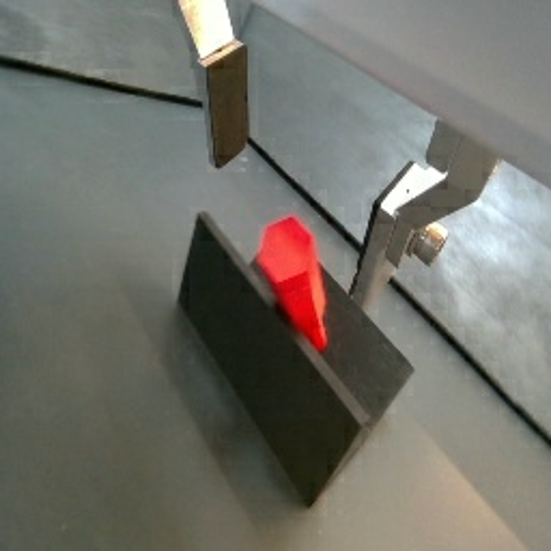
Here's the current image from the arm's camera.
Could you tell me how far apart pixel (311, 203) and pixel (61, 74) really are?
Answer:
about 11.6 inches
What's the spatial distance between pixel (511, 435) and pixel (369, 364)?
Answer:
about 6.2 inches
Pixel (369, 364) farther than pixel (278, 504) by?
Answer:
about 2.1 inches
Give me the range from the camera to pixel (61, 74).
Answer:
about 13.9 inches
